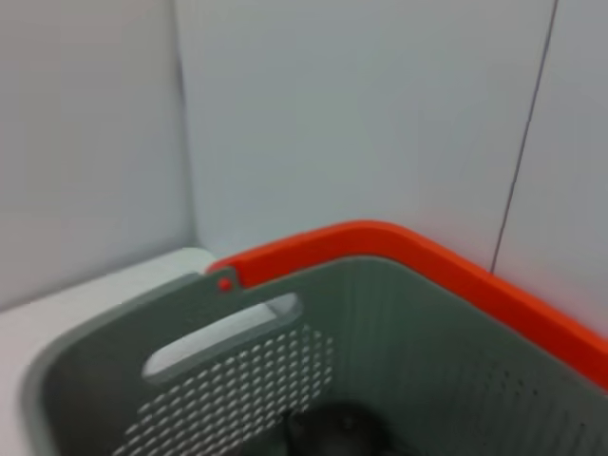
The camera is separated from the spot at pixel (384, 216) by 43.6 cm.
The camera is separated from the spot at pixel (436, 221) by 39.5 cm.
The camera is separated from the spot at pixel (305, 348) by 42.9 cm.
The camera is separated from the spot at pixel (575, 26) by 28.5 cm.
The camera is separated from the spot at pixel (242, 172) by 58.5 cm.
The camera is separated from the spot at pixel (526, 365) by 34.4 cm.
